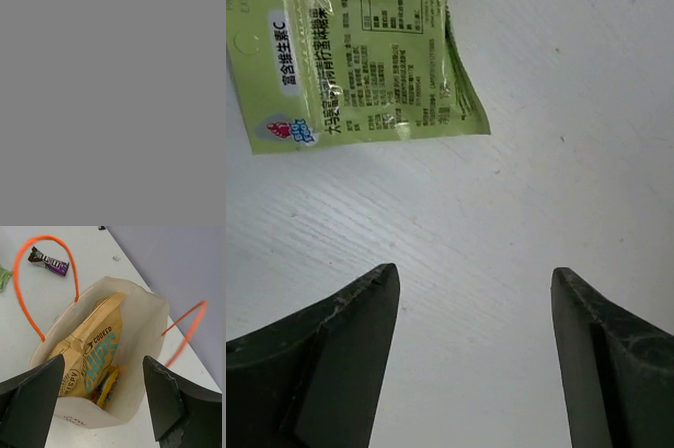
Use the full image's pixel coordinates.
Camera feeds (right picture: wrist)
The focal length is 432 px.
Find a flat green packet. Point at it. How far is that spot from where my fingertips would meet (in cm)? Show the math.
Where the fingertips would meet: pixel (472, 276), depth ≈ 14.9 cm
Flat green packet: pixel (354, 49), depth ≈ 17.2 cm
Forward = object depth - fingertip depth = 17.2 - 14.9 = 2.3 cm
Right of the fingertips ≈ -4.9 cm
Down from the fingertips ≈ -8.9 cm
Total distance = √(forward² + right² + down²) = √(2.3² + (-4.9)² + (-8.9)²) = 10.4 cm
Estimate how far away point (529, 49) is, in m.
0.213
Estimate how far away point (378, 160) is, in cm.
20.3
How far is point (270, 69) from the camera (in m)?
0.166
